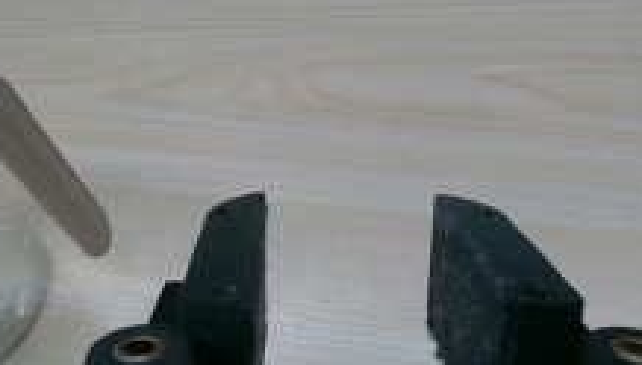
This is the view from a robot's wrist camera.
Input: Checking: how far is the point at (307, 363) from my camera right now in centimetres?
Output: ~17.6 cm
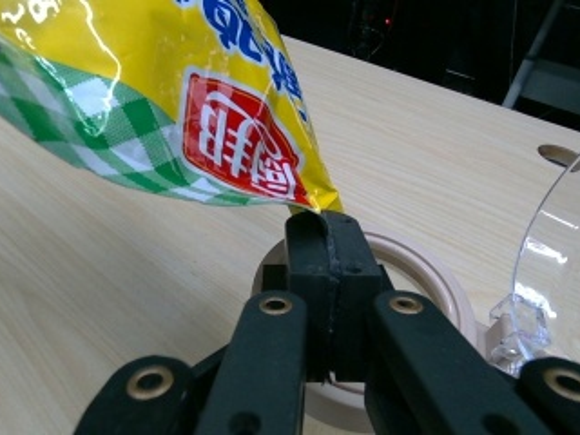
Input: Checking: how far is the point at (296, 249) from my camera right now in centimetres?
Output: ~9.2 cm
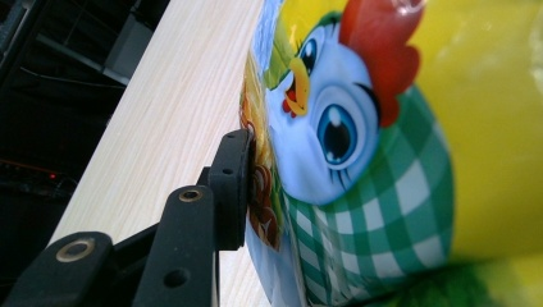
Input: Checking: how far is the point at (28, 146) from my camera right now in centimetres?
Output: ~142.8 cm
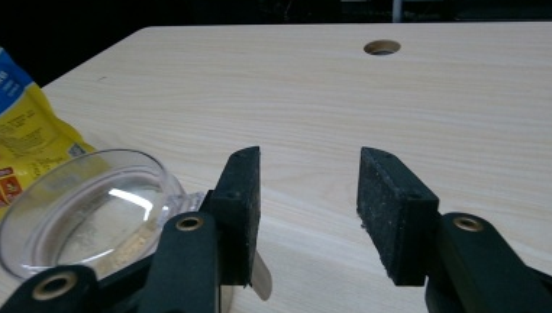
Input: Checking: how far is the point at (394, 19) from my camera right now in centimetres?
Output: ~153.6 cm
